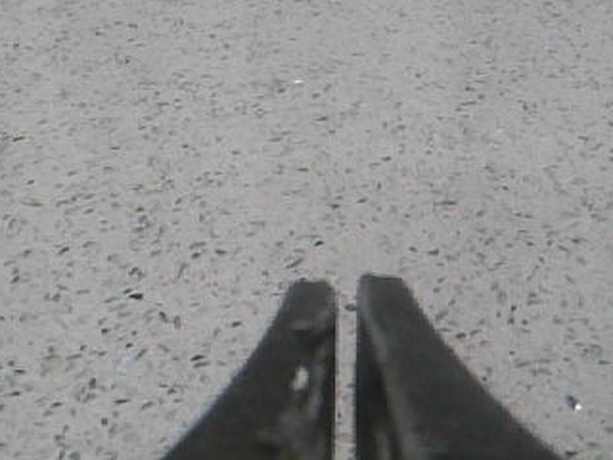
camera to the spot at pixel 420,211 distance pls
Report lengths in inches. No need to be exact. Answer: 9 in
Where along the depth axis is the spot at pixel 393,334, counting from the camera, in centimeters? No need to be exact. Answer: 10 cm
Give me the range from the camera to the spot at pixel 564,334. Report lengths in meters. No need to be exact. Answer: 0.20 m
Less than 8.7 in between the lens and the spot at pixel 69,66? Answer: no
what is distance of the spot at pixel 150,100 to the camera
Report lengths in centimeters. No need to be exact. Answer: 28 cm
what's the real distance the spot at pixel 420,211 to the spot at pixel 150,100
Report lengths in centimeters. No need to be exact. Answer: 9 cm
